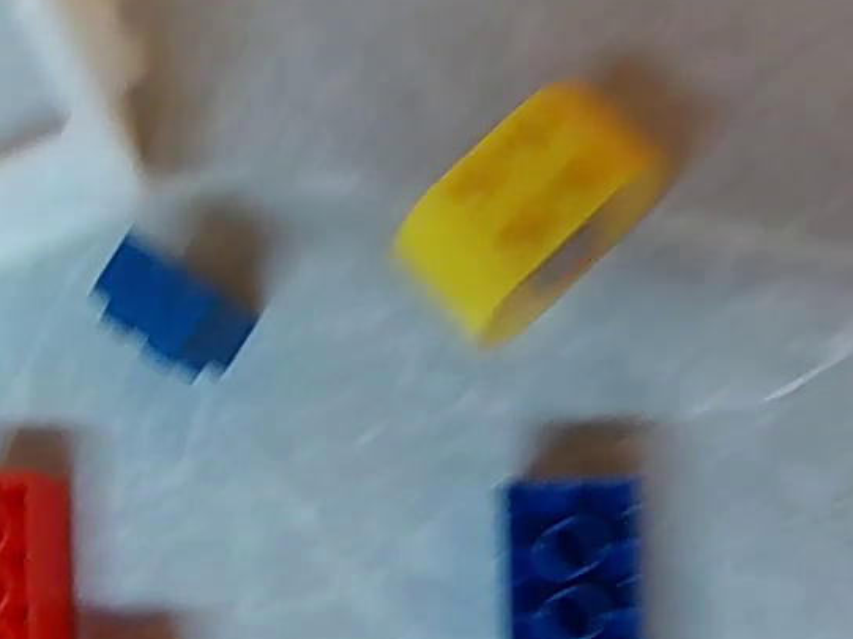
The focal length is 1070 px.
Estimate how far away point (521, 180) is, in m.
0.248
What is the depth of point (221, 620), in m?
0.265
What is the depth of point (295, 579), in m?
0.266
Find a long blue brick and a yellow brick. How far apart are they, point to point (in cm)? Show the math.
Long blue brick: pixel (569, 617), depth: about 23.6 cm
Yellow brick: pixel (530, 226), depth: about 24.4 cm
Difference across the image: about 9.1 cm
Depth difference = 24.4 - 23.6 = 0.8 cm
Total distance = sqrt(difference across the image^2 + depth difference^2) = sqrt(9.1^2 + 0.8^2) = 9.1 cm
